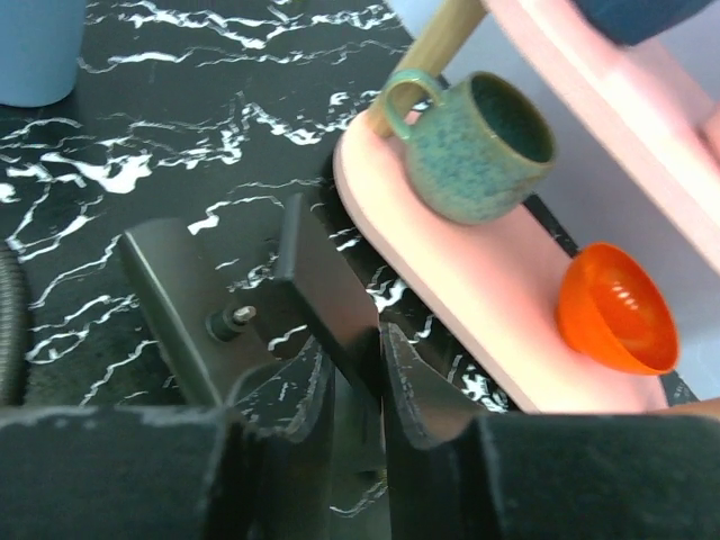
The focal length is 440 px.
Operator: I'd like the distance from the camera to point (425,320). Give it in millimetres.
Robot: 346 mm from the camera.
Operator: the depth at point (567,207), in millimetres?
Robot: Maybe 521 mm.
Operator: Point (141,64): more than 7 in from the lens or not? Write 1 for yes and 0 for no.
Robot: 1
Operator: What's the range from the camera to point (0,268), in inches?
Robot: Depth: 8 in.
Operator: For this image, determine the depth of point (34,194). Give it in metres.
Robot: Depth: 0.24 m.
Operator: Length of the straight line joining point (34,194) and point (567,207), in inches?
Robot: It's about 20 in.
